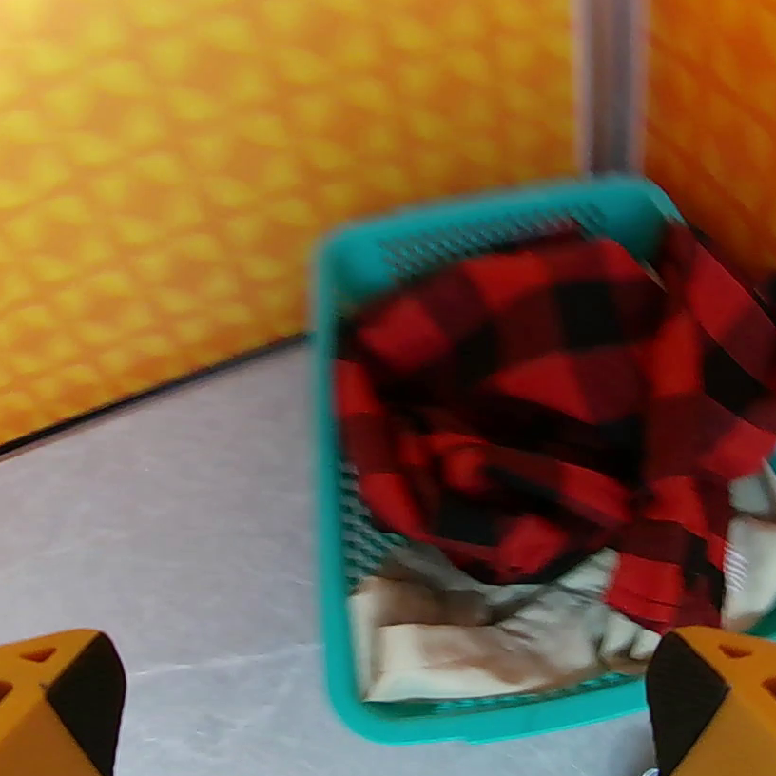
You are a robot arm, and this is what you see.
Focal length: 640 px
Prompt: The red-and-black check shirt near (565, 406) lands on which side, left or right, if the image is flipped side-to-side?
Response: Left.

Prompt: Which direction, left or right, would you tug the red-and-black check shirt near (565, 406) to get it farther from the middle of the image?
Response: Right.

